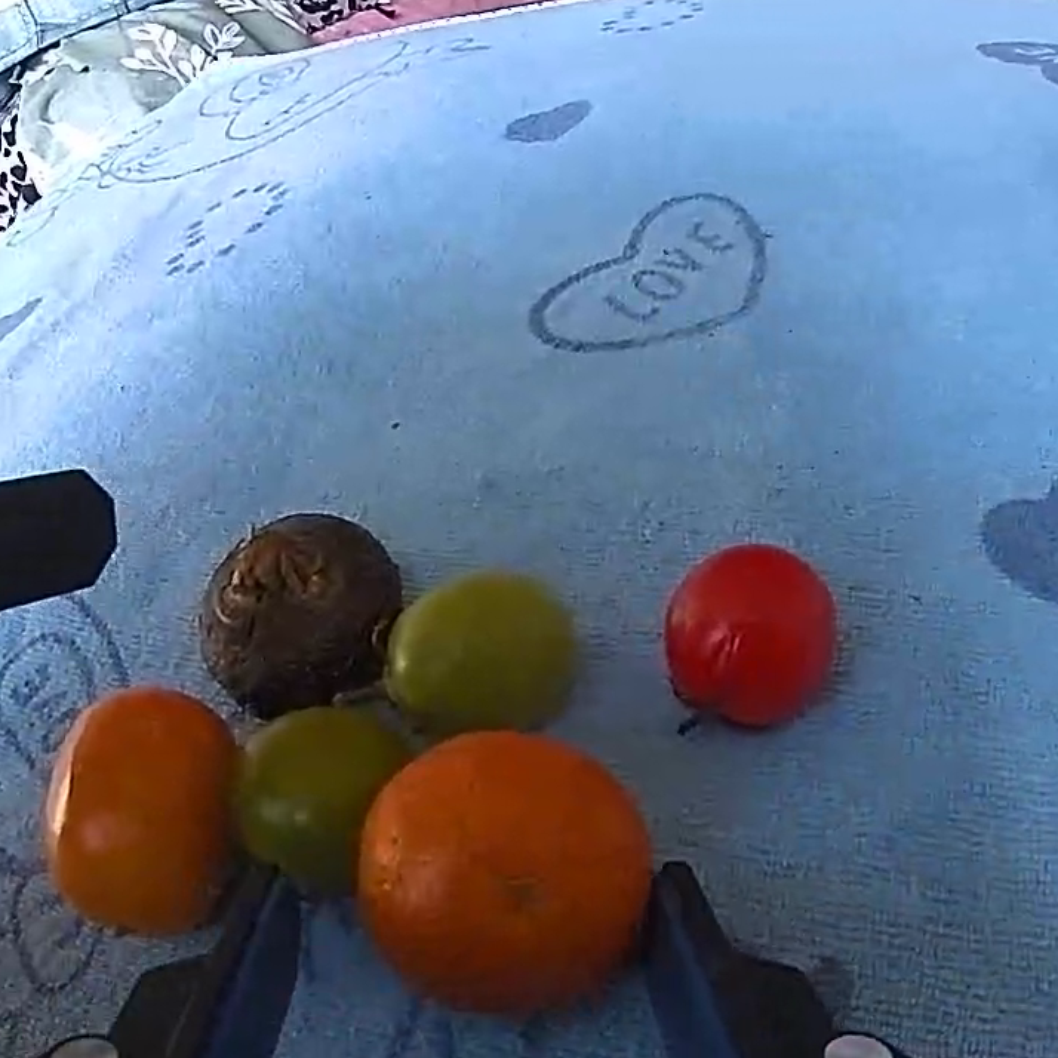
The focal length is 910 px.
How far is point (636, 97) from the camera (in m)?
0.296
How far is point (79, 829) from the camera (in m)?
0.133
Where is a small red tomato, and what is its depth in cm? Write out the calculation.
Pixel: (749, 629)
Opposite edges: (749, 544), (749, 726)
Span in the image = 726 - 544 = 182 px
Physical span: about 2.8 cm
Distance from the camera = focal length * physical span / span in the image = 910 * 2.8 / 182 = 14.0 cm
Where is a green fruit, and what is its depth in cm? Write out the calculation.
Pixel: (485, 655)
Opposite edges: (387, 658), (577, 645)
Span in the image = sqrt((577 - 387)^2 + (658 - 645)^2) = 190 px
Physical span: about 3.0 cm
Distance from the camera = focal length * physical span / span in the image = 910 * 3.0 / 190 = 14.4 cm
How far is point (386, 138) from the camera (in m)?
0.326
